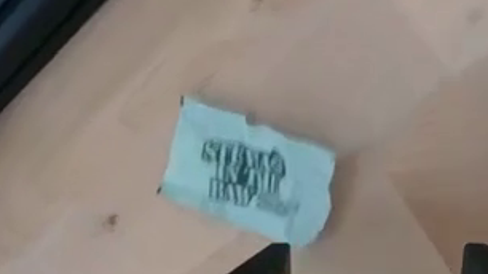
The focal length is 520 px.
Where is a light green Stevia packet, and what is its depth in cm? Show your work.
Position in the image: (251, 174)
Opposite edges: (230, 221), (267, 126)
Size in pixels = sqrt((267 - 230)^2 + (221 - 126)^2) = 102 px
True size: about 3.1 cm
Depth = focal length * true size / size in pixels = 520 * 3.1 / 102 = 15.8 cm
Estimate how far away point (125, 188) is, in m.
0.170
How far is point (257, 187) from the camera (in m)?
0.152
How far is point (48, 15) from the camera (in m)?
0.170
